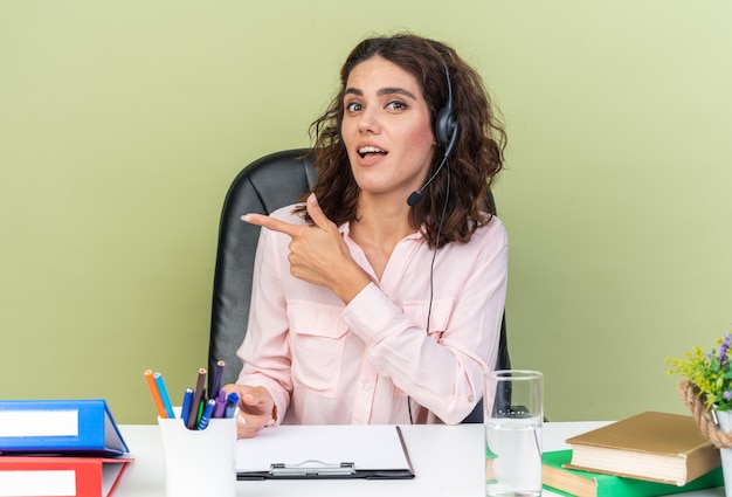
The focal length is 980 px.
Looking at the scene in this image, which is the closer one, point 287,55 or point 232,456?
point 232,456

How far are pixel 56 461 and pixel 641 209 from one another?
1656mm

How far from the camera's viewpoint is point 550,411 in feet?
7.75

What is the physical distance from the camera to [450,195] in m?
1.90

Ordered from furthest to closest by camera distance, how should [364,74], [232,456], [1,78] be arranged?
[1,78] > [364,74] > [232,456]

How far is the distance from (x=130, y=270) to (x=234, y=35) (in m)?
0.58

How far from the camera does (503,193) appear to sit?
2.30 m

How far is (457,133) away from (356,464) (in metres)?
0.87

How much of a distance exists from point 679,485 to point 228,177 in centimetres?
142

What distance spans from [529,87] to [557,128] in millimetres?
116

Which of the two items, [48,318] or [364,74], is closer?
[364,74]

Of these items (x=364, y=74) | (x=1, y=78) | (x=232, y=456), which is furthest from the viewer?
(x=1, y=78)

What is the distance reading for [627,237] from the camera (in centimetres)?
232

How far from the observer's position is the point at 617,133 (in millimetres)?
2301

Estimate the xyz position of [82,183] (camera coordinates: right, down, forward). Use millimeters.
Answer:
(-637, -147, 2205)

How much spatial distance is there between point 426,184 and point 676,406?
38.8 inches

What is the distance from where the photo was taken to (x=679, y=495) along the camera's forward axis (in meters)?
1.09

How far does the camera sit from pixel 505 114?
2285 mm

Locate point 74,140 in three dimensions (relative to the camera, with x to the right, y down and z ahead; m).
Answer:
(-0.65, -0.24, 2.20)

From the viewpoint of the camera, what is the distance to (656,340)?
7.66 feet

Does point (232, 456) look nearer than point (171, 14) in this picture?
Yes

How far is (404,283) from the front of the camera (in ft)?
5.74

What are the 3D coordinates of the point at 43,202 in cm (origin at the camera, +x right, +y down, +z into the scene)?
(-72, -10, 220)
